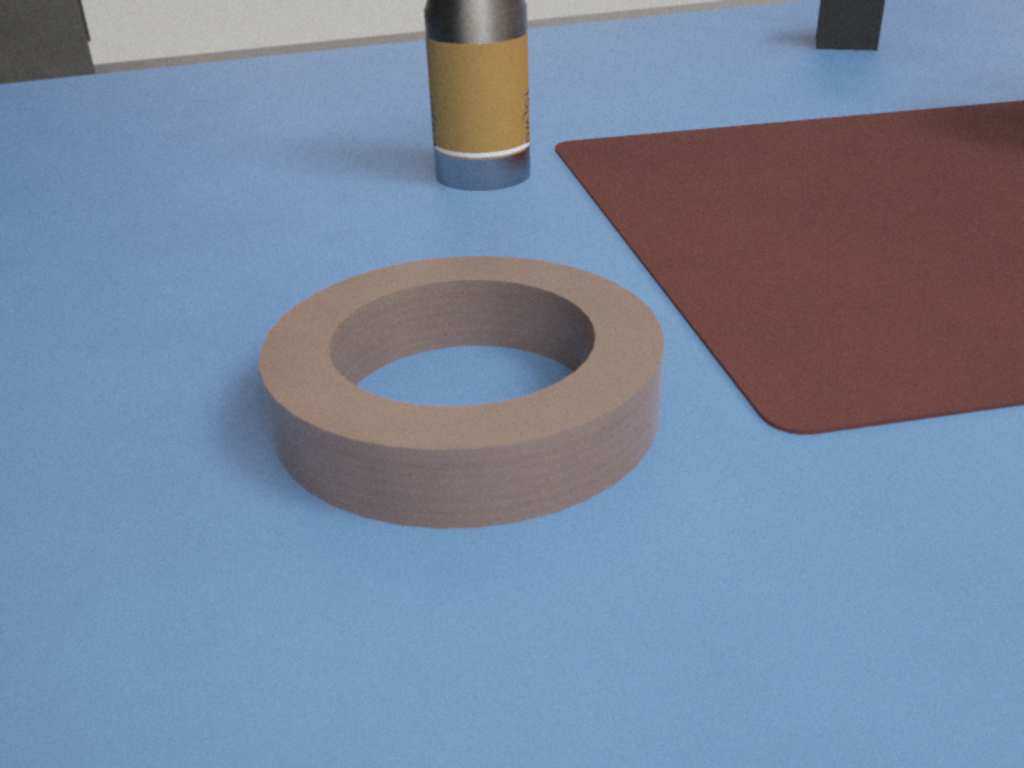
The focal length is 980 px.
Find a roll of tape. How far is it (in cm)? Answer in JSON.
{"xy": [472, 444], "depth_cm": 23.4}
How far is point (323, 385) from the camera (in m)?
0.260
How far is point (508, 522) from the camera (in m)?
0.245
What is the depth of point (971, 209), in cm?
41.3
